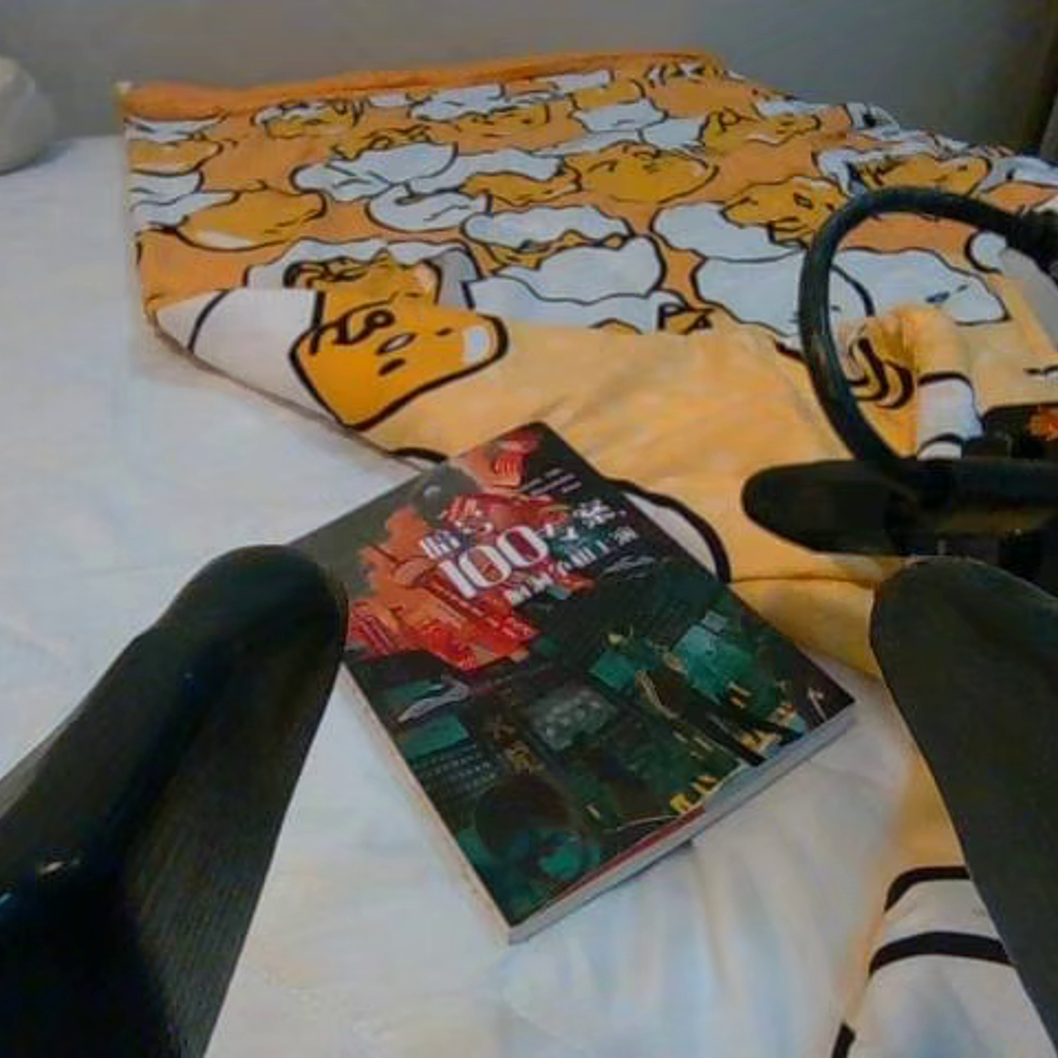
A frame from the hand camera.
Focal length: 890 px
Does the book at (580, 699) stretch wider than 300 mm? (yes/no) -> no
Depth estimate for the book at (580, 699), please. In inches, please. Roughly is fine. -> ~12 in
